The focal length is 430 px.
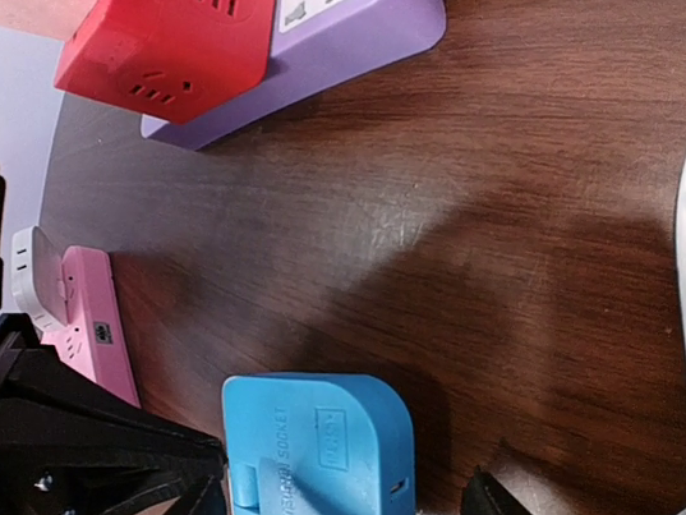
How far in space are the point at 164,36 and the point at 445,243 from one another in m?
0.103

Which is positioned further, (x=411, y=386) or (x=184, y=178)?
(x=184, y=178)

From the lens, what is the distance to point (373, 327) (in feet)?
0.454

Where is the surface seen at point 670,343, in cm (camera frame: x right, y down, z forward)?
(7.8, 2.0, 8.2)

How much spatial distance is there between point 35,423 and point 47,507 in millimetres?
35

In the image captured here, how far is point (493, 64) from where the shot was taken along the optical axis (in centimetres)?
11.7

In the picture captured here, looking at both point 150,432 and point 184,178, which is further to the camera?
point 184,178

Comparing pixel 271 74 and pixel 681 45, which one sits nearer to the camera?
pixel 681 45

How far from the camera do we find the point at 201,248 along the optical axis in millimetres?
210

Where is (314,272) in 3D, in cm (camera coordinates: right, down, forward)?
(-1.0, 0.6, 15.7)

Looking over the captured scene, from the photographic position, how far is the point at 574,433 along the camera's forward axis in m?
0.094

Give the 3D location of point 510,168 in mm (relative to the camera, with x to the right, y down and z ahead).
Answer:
(46, -25, 113)

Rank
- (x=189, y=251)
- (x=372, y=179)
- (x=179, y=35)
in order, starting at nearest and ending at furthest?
(x=179, y=35) → (x=372, y=179) → (x=189, y=251)

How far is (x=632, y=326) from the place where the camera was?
0.088 metres

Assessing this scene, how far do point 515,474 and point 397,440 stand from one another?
0.141 feet

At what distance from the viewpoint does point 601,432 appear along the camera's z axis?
0.294 feet

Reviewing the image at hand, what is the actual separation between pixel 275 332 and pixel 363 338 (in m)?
0.043

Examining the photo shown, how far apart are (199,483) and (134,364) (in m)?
0.204

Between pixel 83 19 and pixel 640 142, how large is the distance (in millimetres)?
166

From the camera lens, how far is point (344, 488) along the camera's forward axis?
3.45 inches

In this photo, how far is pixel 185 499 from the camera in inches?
2.98

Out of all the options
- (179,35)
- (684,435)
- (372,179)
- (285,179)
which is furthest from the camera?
(285,179)

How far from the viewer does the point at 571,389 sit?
0.096 metres
